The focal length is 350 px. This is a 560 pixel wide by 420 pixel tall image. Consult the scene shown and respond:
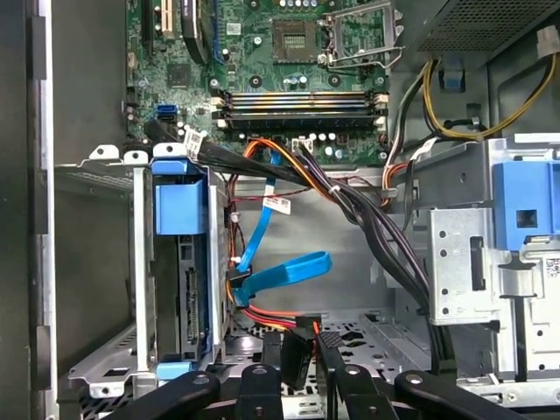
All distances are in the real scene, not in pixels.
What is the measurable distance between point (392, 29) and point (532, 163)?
19.3cm

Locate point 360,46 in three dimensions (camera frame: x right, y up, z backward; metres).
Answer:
(0.078, 0.160, -0.330)

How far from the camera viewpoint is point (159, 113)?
12.41 inches

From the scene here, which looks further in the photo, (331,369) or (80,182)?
(80,182)

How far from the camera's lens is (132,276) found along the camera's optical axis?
0.332 metres

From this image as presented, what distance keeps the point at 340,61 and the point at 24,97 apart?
0.845 feet

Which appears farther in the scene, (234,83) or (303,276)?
(234,83)

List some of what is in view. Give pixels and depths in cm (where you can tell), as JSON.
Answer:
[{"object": "black connector", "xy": [298, 350], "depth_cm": 15.4}, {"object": "disk", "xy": [189, 289], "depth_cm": 18.5}, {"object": "blue flat cable", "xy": [280, 267]}]

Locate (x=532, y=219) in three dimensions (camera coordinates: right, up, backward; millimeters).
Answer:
(130, -3, -176)

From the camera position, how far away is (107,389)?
0.579 ft

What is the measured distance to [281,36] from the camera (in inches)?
12.83

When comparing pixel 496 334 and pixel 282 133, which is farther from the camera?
pixel 282 133

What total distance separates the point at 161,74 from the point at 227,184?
13.9 cm

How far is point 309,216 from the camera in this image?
343mm

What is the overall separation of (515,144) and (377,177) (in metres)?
0.156

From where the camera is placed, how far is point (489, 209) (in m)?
0.182

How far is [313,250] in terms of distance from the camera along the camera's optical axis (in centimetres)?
34.1

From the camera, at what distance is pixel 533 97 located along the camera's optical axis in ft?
0.880
